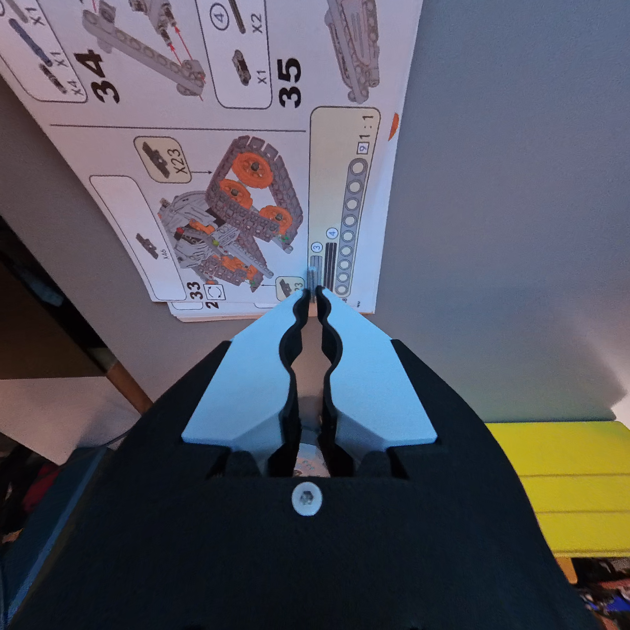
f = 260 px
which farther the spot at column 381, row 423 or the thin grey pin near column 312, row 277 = The thin grey pin near column 312, row 277.
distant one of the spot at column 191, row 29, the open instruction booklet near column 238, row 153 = The open instruction booklet near column 238, row 153.
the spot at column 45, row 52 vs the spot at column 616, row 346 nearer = The spot at column 45, row 52.
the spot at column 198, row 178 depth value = 11.0 centimetres.
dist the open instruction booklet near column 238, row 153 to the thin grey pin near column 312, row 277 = 6.8 centimetres.
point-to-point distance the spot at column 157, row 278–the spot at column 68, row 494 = 27.5 centimetres.
